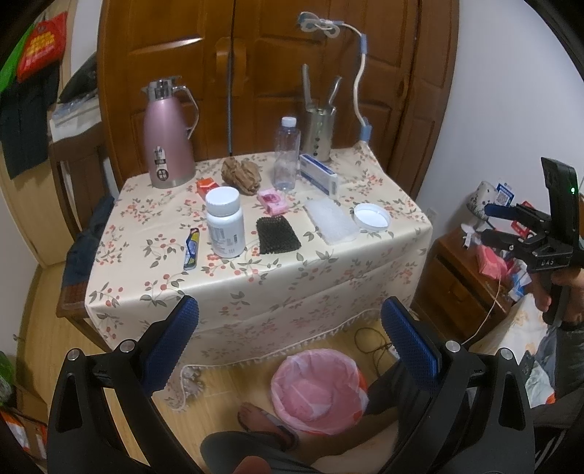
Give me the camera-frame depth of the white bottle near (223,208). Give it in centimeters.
About 30.7 centimeters.
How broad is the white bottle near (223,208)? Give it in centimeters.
About 5.6 centimeters.
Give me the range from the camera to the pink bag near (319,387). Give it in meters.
About 0.791 meters.
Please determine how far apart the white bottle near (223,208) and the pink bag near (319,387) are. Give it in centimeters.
About 85.8 centimeters.
